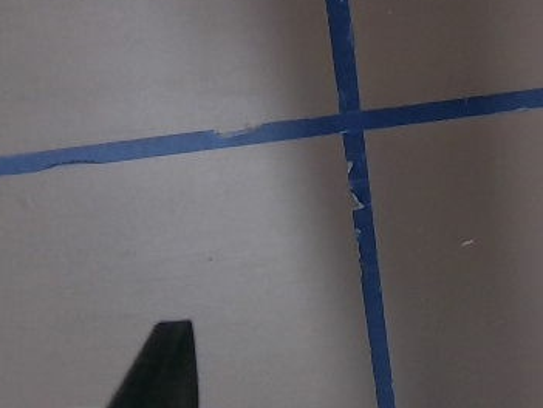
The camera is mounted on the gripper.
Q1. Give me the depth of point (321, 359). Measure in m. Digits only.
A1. 0.395

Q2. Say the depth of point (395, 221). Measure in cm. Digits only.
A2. 35.5

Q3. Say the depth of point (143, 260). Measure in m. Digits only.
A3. 0.372

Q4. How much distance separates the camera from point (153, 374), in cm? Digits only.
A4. 12.5

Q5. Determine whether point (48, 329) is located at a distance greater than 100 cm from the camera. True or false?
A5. False.

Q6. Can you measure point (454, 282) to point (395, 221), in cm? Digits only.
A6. 4.8

